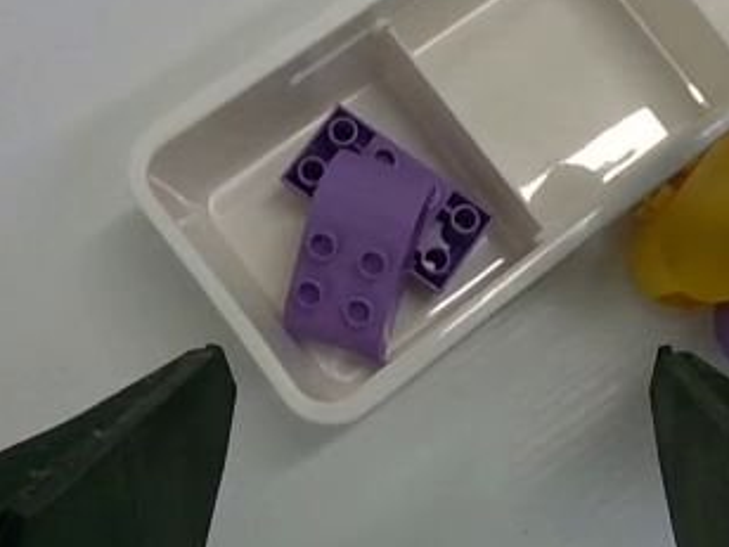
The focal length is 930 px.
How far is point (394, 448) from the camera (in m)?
0.307
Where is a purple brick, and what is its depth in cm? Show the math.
Position in the image: (368, 211)
Opposite edges: (328, 342), (384, 163)
Apparent size = √((384 − 328)² + (342 − 163)²) = 188 px
Actual size ≈ 5.7 cm
Distance from the camera = focal length × actual size / apparent size = 930 × 5.7 / 188 = 28.2 cm
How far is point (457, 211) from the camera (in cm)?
29.7
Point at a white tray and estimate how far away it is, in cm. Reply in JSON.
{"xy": [583, 22], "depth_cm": 33.4}
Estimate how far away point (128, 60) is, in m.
0.316
